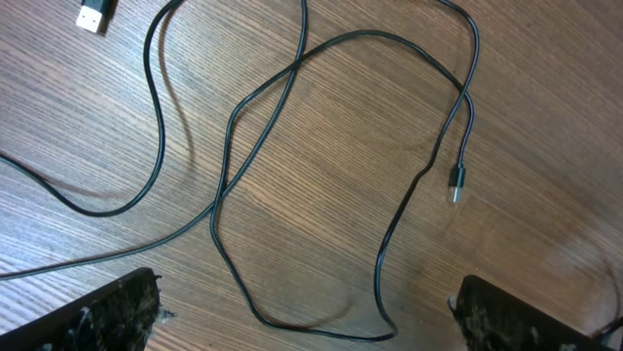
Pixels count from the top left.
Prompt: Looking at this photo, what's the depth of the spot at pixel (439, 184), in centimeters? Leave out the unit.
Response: 26.7

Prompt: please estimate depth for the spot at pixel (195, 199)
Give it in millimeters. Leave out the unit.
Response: 235

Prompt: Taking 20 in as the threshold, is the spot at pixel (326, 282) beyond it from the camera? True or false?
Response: False.

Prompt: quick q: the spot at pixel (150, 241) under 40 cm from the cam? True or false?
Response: True.

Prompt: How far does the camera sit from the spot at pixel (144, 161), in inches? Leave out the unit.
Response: 8.9

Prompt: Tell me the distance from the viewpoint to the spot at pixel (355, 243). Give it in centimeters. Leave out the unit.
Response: 26.1

